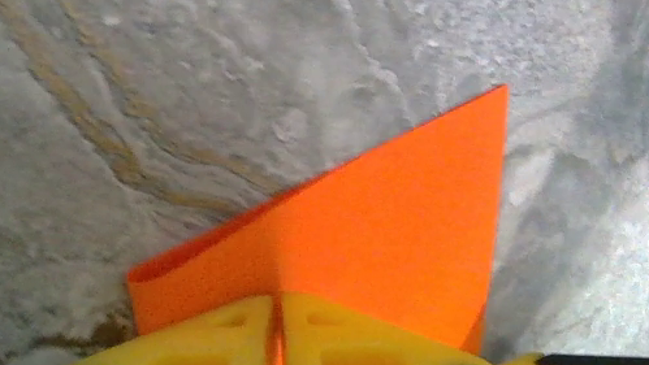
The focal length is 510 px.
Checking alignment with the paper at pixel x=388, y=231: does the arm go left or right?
Going by the photo, right.
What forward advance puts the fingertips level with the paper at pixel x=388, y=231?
Close to 19 millimetres.
